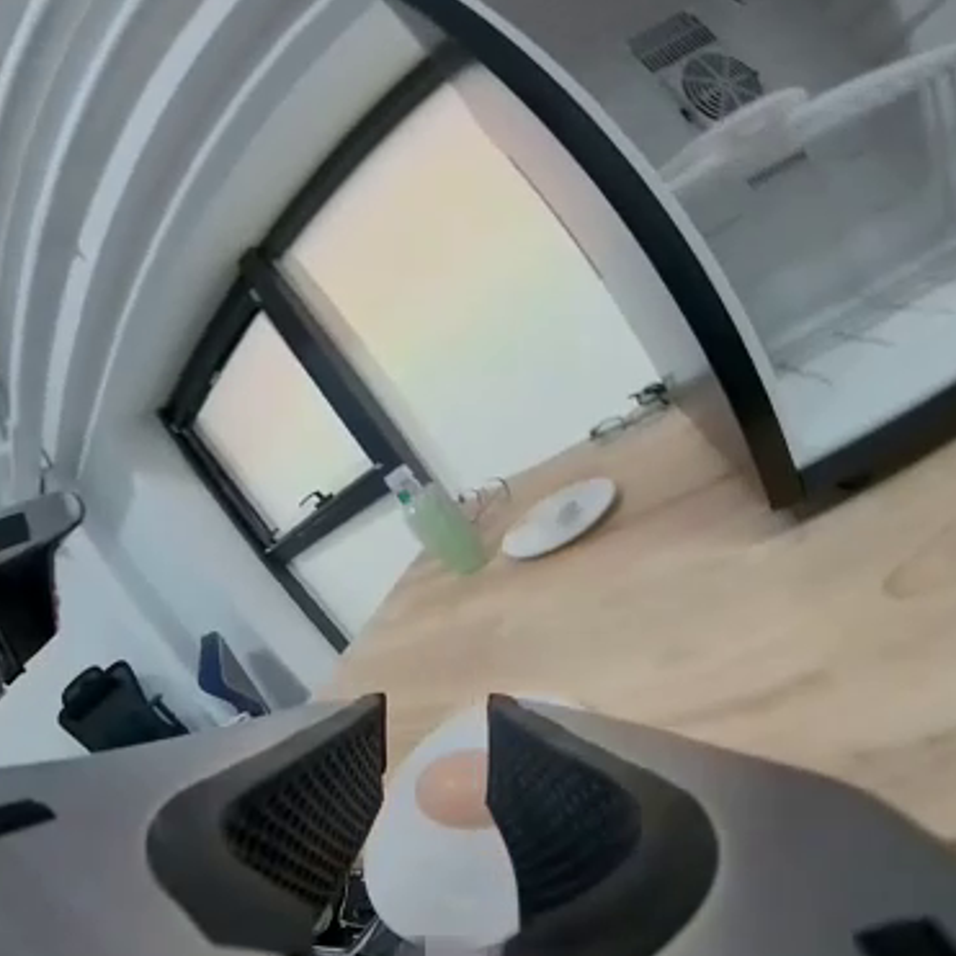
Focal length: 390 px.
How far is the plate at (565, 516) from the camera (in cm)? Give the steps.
Real span ~ 15.0 cm
Edges: (508, 554), (615, 483)
Span in the image = sqrt((615 - 508)**2 + (554 - 483)**2) = 128 px
Distance = focal length * real span / span in the image = 390 * 15.0 / 128 = 45.7 cm
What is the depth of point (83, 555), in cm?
165.8
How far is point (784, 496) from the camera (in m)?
0.19
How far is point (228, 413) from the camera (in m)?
1.48
